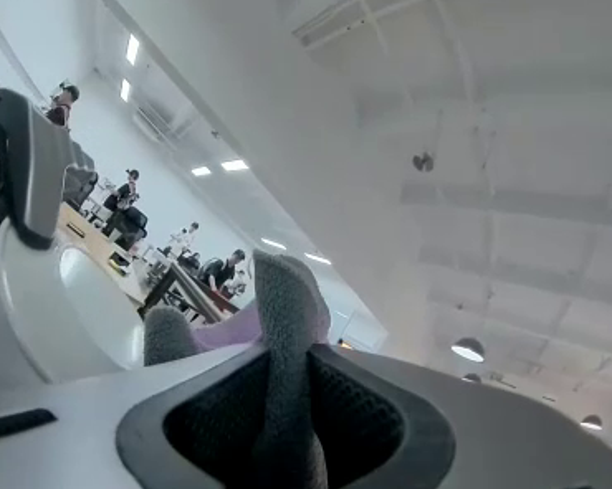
Between the cloth seen at (273, 324) and point (386, 232), the nearer to the camera turns out to be the cloth seen at (273, 324).
The depth of point (151, 136) is 482 centimeters.
Comparing point (106, 139) and point (331, 213), the more distant object is point (106, 139).
Between point (387, 349) and point (442, 121), the object deeper in the scene is point (387, 349).
Seen from the camera, point (495, 141) lies at a depth of 213 centimeters.
